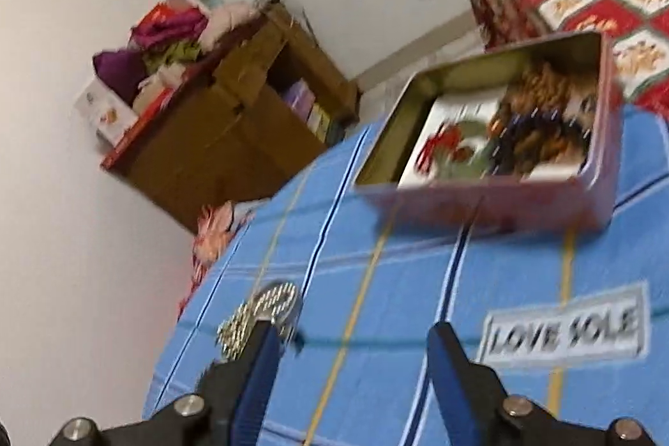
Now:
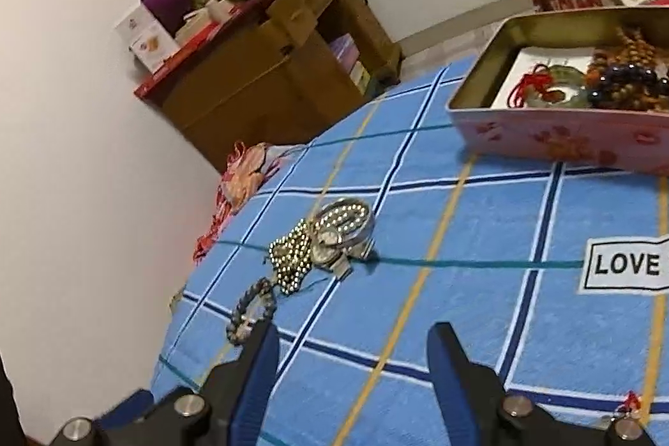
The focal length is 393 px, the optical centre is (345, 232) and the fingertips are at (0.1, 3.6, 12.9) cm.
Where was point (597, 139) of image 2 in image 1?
[494, 206]
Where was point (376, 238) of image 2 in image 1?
[303, 319]
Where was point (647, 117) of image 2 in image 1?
[540, 181]
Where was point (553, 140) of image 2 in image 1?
[453, 210]
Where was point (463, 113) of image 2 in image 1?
[367, 192]
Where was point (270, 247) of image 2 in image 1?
[219, 330]
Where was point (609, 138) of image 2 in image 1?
[506, 203]
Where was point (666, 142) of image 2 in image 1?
[565, 201]
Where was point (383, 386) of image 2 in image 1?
out of view
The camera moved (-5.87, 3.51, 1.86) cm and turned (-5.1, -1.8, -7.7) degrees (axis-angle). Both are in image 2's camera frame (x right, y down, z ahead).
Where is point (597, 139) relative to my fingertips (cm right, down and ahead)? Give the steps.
In image 1: (494, 206)
Lens distortion: too large to triangulate
Depth ≈ 20.8 cm
Right of the camera ≈ 16.1 cm
Down from the camera ≈ -5.9 cm
Offset = (right, down, depth) - fingertips = (16.1, -5.9, 20.8) - (0.1, 3.6, 12.9) = (16.0, -9.5, 7.9) cm
If I closed now, would that point be between the fingertips? no
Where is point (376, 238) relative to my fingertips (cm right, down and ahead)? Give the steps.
In image 1: (303, 319)
Lens distortion: small
With the camera's turn undone = (303, 319) rotated by (5.1, 1.8, 7.7) degrees = (307, 277)
Parallax in x = 307 - 376 = -69 px
Pixels from centre = 307 - 345 = -38 px
Depth = (focal length · move right - pixels from centre · move ahead) / parallax = (393 · (-5.87) - (-38) · 1.86) / (-69) = (-2306.91 - (-70.68)) / (-69) = -2236.23 / (-69) = 32.4 cm
Right of the camera = (x - centre x) · depth / focal length = (376 - 345) · 32.4 / 393 = 2.6 cm
Down from the camera = (y - centre y) · depth / focal length = (238 - 232) · 32.4 / 393 = 0.5 cm
Offset = (right, down, depth) - fingertips = (2.6, 0.5, 32.4) - (0.1, 3.6, 12.9) = (2.5, -3.1, 19.5) cm
If I closed now, would that point be between the fingertips? no
